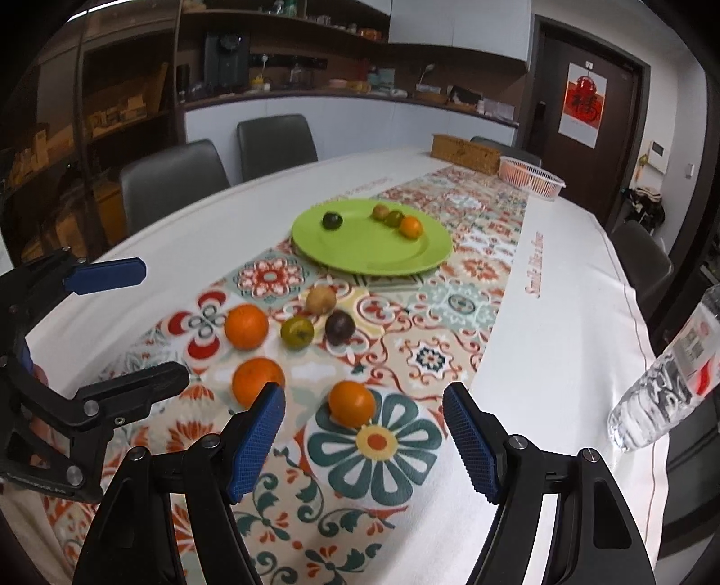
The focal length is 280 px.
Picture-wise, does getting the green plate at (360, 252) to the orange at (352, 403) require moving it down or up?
down

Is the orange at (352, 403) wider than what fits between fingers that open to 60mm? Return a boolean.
false

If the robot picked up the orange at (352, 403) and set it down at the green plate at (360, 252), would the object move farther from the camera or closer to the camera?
farther

